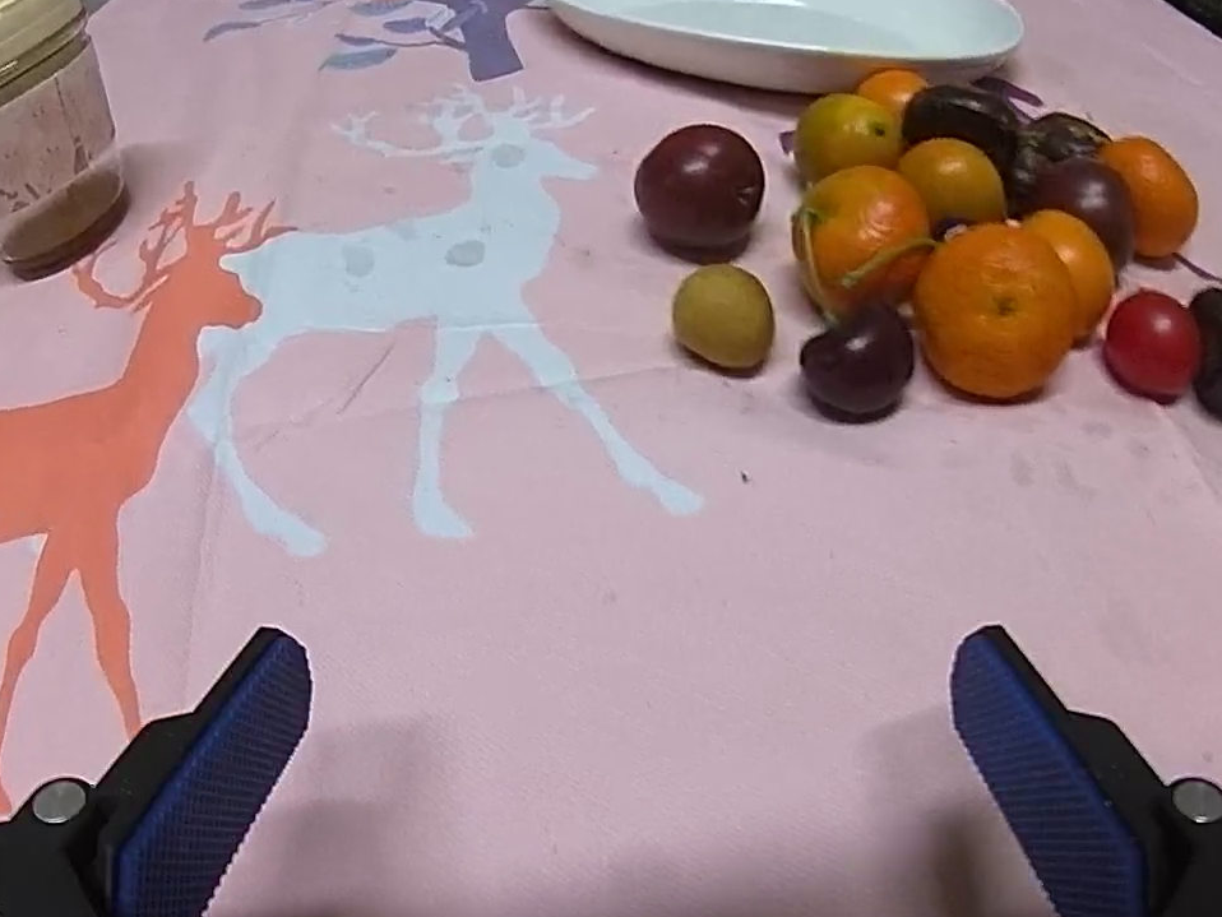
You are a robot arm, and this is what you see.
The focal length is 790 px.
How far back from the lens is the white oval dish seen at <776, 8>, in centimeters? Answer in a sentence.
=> From where the picture was taken, the white oval dish seen at <776, 8> is about 39.4 cm away.
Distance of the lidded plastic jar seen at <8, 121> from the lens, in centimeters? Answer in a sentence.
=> The lidded plastic jar seen at <8, 121> appears at a camera distance of 20.2 cm.
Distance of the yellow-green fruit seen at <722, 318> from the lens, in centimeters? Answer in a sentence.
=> The depth of the yellow-green fruit seen at <722, 318> is 19.3 cm.
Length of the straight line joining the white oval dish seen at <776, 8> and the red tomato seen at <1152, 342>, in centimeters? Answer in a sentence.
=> The vector from the white oval dish seen at <776, 8> to the red tomato seen at <1152, 342> has a length of 30.3 cm.
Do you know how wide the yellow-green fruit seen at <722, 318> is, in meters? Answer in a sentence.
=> For the yellow-green fruit seen at <722, 318>, the width is 0.028 m.
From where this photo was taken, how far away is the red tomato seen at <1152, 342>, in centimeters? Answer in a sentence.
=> The distance from the camera to the red tomato seen at <1152, 342> is 18.4 cm.
